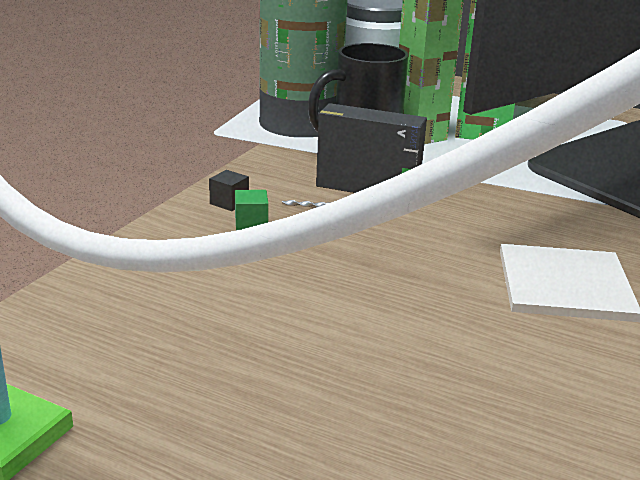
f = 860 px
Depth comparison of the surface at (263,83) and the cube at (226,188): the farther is the surface at (263,83).
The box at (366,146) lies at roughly 75.0 centimeters from the camera.
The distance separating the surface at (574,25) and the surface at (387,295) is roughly 25.7 centimeters.
